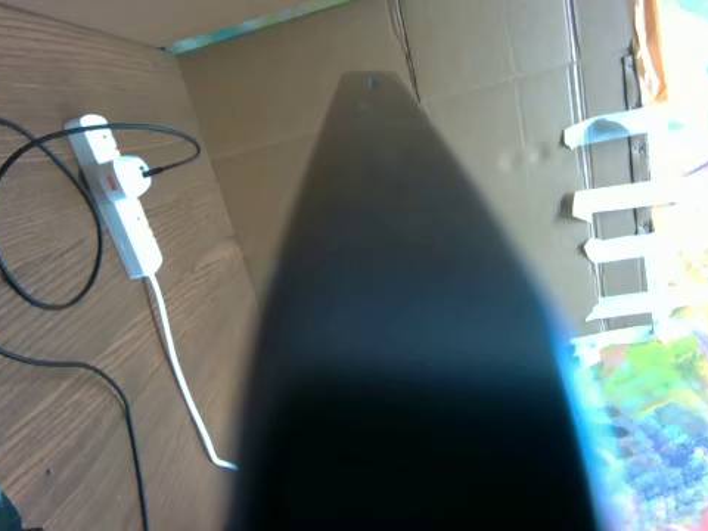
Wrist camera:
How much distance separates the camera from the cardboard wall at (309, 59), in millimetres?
931 millimetres
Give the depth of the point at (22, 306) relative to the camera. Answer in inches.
16.9 inches
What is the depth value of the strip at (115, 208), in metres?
0.578 metres
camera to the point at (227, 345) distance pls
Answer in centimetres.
86.9 centimetres
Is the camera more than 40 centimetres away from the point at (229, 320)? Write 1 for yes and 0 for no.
1
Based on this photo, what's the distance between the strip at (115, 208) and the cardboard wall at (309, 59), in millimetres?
526 millimetres
